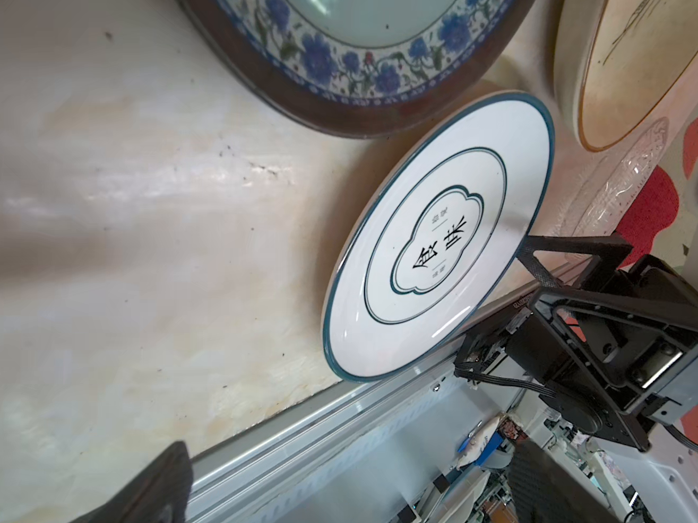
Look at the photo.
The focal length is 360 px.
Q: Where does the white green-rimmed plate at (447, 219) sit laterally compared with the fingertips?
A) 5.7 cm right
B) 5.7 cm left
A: A
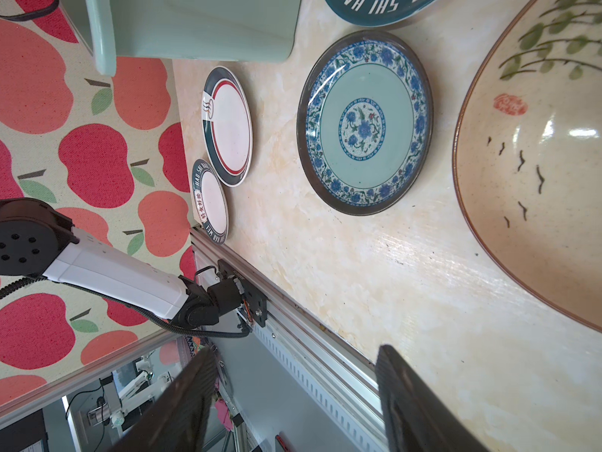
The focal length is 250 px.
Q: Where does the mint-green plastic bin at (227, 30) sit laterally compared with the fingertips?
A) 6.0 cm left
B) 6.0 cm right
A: A
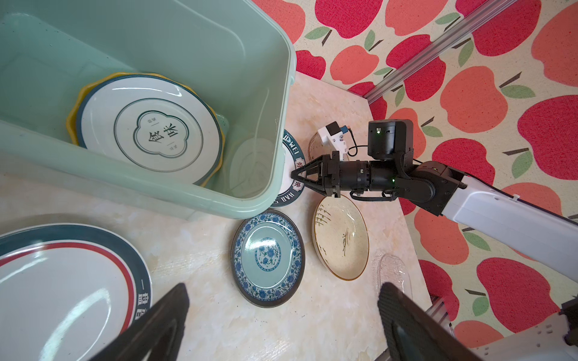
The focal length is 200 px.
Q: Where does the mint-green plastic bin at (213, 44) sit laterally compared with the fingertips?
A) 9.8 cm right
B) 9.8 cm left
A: B
